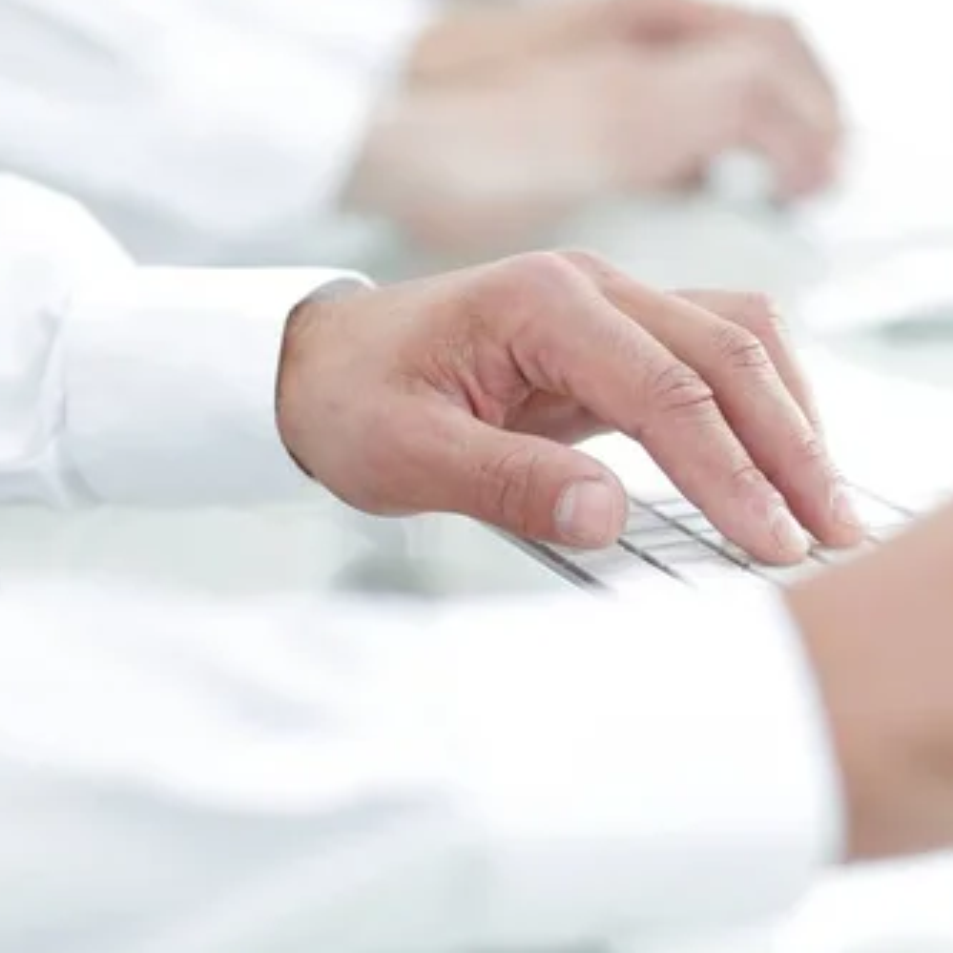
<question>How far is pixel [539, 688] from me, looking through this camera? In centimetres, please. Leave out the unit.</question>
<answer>94.7</answer>
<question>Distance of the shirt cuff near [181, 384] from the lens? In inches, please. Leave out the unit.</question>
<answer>50.0</answer>
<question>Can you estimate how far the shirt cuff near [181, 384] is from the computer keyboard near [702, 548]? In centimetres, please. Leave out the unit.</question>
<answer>21.5</answer>
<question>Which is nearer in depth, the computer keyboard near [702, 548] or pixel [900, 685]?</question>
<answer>pixel [900, 685]</answer>
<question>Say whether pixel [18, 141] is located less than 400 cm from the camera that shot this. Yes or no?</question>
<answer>yes</answer>
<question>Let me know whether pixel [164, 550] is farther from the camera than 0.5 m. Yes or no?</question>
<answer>yes</answer>
